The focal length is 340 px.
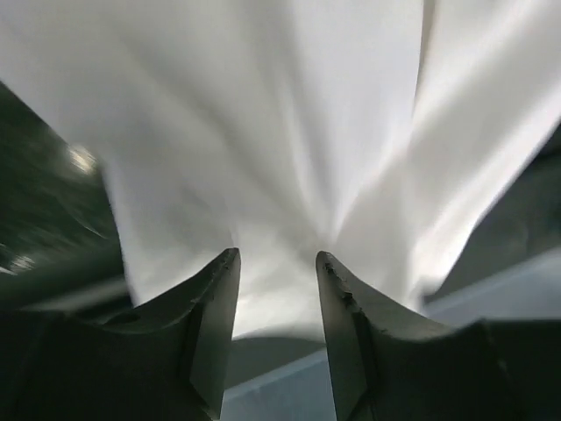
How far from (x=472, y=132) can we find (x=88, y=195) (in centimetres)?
17.5

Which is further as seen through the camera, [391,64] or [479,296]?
[479,296]

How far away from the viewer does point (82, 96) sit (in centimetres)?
10.1

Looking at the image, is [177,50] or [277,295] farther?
[277,295]

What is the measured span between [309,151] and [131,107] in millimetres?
70

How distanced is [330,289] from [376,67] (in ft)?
0.284

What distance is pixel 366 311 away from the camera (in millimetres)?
79

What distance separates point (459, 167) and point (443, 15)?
3.25 inches

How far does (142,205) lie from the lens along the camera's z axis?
5.16 inches

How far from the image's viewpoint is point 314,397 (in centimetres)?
31.0

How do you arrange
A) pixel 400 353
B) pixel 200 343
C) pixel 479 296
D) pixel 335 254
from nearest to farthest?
1. pixel 400 353
2. pixel 200 343
3. pixel 335 254
4. pixel 479 296

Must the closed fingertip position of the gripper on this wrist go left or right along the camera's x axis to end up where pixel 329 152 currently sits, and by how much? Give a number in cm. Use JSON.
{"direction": "right", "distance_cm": 2.2}

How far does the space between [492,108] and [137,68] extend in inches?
6.29

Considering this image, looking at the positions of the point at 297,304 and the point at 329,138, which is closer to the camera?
the point at 329,138

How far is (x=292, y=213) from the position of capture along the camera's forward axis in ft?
0.530

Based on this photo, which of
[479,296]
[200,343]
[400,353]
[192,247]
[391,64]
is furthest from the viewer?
[479,296]

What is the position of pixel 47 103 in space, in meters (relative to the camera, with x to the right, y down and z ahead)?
(-0.068, -0.032, 0.098)

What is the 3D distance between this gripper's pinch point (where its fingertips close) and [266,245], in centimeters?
2.0

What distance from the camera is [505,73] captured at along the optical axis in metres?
0.155

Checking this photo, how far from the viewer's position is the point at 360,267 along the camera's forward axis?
0.669 feet

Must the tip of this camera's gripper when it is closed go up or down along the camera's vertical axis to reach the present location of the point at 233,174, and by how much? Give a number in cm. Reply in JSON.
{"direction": "up", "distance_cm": 3.5}

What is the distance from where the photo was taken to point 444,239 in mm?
216

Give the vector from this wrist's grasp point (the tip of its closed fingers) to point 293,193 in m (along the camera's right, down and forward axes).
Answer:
(0.007, -0.028, 0.005)

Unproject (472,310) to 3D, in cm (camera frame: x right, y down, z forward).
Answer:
(18.3, 9.3, 32.6)

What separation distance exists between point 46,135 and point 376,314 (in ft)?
0.352

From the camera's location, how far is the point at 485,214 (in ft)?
0.723

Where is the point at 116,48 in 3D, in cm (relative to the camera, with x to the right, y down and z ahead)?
(-4.7, -4.7, 9.7)
